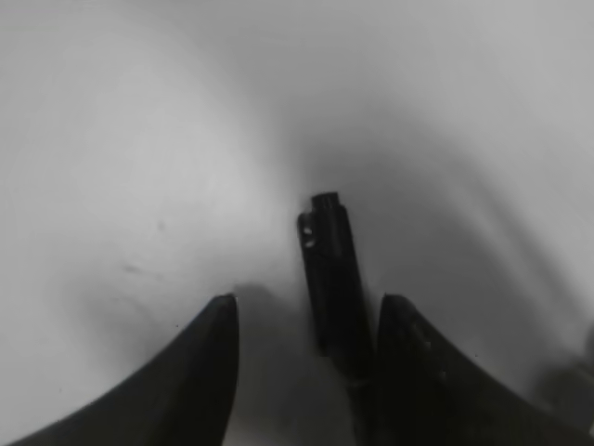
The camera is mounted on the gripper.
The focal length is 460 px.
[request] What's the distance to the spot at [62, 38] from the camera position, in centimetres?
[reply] 12.7 cm.
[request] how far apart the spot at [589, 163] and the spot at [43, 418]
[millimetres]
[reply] 171 mm.
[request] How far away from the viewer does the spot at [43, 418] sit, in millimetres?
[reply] 134 mm.
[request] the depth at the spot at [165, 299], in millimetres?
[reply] 131 mm.
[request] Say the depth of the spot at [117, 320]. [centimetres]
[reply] 13.1 cm.
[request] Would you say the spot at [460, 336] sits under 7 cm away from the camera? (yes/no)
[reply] No.
